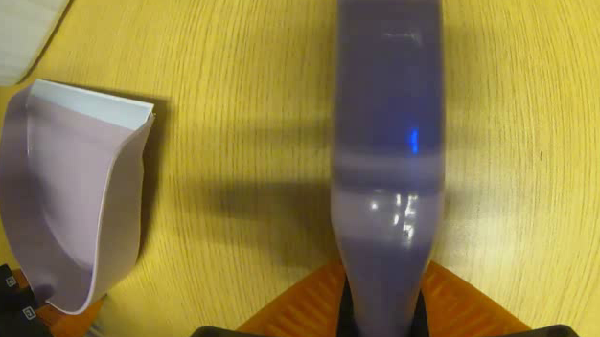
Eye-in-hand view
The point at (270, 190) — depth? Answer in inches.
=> 6.1 inches
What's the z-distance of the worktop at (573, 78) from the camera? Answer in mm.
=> 105 millimetres
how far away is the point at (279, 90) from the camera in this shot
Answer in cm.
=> 14.7 centimetres
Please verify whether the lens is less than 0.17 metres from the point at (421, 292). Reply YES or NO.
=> YES
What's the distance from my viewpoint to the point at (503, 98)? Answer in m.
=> 0.119 metres
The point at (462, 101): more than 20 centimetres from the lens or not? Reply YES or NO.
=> NO
